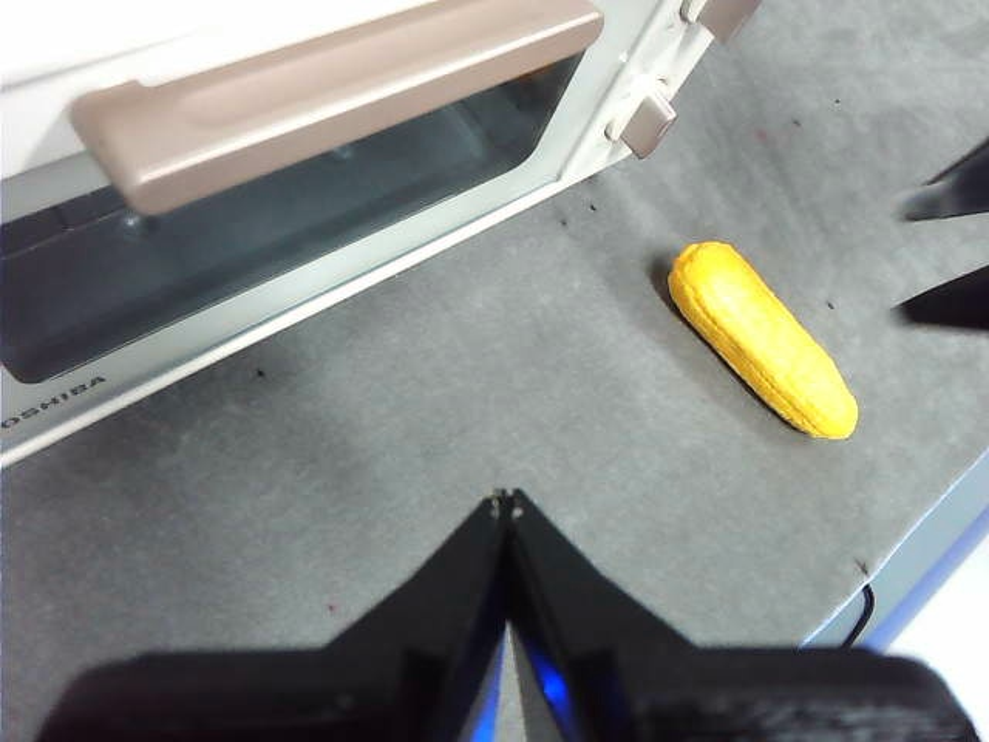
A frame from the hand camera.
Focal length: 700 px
Prompt: Where would the corn be in the camera's coordinate system (x right, y up, z backward)? Give x, y, z in centimetres.
Response: (11.6, 4.3, -38.4)

Prompt: Determine where the handle lies with respect to the gripper's fingertips, reporting x, y, z in centimetres with camera axes x right, y up, z backward.
Response: (-6.7, 7.8, -2.4)

